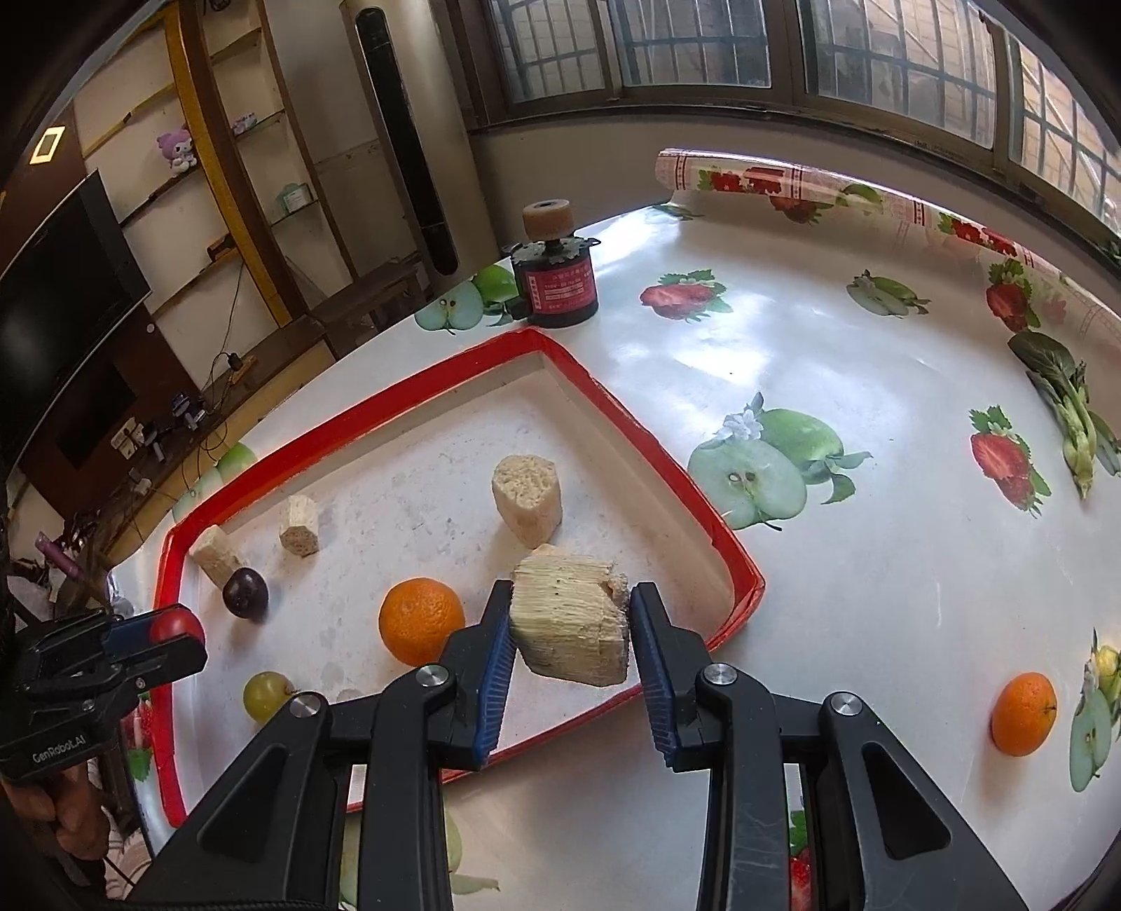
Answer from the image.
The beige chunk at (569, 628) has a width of 2.9 centimeters.
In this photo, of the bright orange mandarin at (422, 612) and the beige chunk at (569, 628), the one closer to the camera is the beige chunk.
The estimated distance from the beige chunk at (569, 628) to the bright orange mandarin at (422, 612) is 7.3 centimeters.
